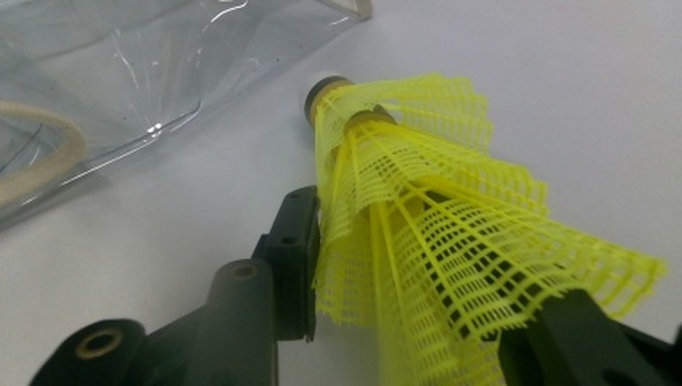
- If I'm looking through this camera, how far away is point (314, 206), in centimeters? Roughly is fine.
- 9 cm
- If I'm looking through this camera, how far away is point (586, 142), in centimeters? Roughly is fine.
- 16 cm
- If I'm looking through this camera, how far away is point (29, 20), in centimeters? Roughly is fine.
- 23 cm
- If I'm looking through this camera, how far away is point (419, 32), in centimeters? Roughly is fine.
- 22 cm
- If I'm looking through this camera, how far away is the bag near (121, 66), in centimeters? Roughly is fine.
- 20 cm
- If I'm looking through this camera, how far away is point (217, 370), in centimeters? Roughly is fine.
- 5 cm
